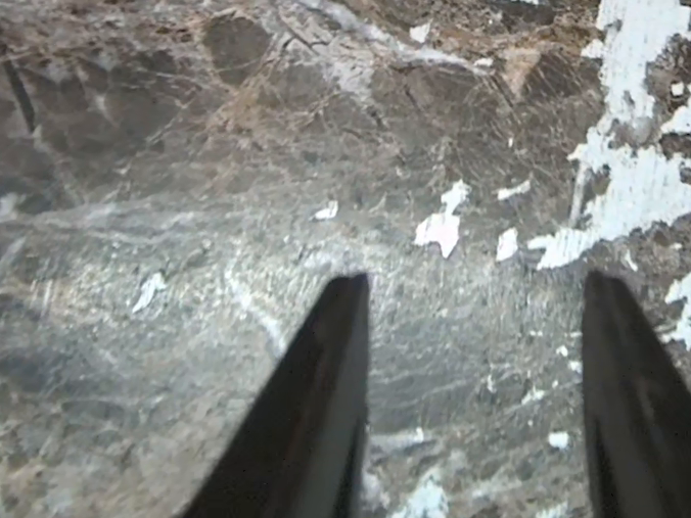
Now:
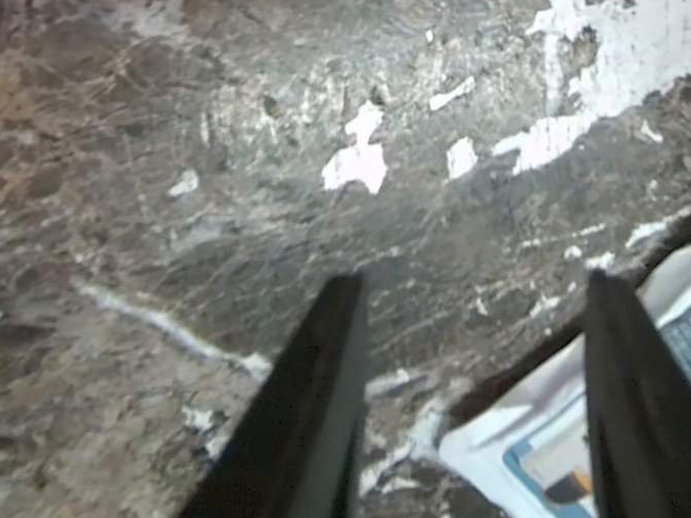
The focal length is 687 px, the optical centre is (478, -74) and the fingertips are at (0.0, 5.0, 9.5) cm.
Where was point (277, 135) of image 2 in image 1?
[398, 189]
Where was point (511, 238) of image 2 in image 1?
[524, 325]
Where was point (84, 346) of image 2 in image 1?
[210, 334]
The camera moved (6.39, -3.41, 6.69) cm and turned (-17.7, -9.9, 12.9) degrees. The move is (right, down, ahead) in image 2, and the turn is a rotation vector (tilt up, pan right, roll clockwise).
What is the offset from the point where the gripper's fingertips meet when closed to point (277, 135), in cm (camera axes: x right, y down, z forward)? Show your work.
In image 1: (398, 189)
Lens distortion: small
With the camera's turn undone = (398, 189) rotated by (17.7, 9.9, -12.9) degrees = (552, -36)
Parallax in x = 552 - 277 = 275 px
Pixels from centre = 552 - 478 = 74 px
Depth = (focal length * move right - pixels from centre * move ahead) / parallax = (687 * 6.39 - 74 * 6.69) / 275 = (4389.93 - 495.06) / 275 = 3894.87 / 275 = 14.2 cm
Right of the camera ≈ -4.1 cm
Down from the camera ≈ 4.0 cm
Offset = (right, down, depth) - fingertips = (-4.1, 4.0, 14.2) - (0.0, 5.0, 9.5) = (-4.1, -1.0, 4.7) cm
Between the fingers? no
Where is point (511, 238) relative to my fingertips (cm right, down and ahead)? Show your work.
In image 1: (524, 325)
Lens distortion: small
With the camera's turn undone = (524, 325) rotated by (17.7, 9.9, -12.9) degrees = (693, 57)
Parallax in x = 693 - 511 = 182 px
Pixels from centre = 693 - 478 = 215 px
Depth = (focal length * move right - pixels from centre * move ahead) / parallax = (687 * 6.39 - 215 * 6.69) / 182 = (4389.93 - 1438.35) / 182 = 2951.58 / 182 = 16.2 cm
Right of the camera ≈ 0.8 cm
Down from the camera ≈ 6.9 cm
Offset = (right, down, depth) - fingertips = (0.8, 6.9, 16.2) - (0.0, 5.0, 9.5) = (0.8, 1.9, 6.7) cm
Between the fingers? no
